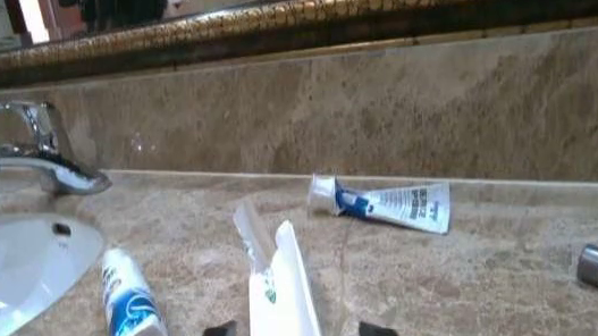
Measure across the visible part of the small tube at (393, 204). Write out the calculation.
Real size ~ 14.7 cm
Endpoints: (307, 200), (448, 208)
Size in the image = sqrt((448 - 307)**2 + (208 - 200)**2) = 141 px
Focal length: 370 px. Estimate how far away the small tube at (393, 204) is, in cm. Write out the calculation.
Depth = focal length * real size / size in the image = 370 * 14.7 / 141 = 38.6 cm
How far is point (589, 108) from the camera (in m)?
0.365
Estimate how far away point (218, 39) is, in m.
0.491
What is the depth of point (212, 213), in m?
0.469
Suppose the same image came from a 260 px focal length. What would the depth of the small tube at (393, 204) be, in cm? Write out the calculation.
Depth = focal length * real size / size in the image = 260 * 14.7 / 141 = 27.1 cm
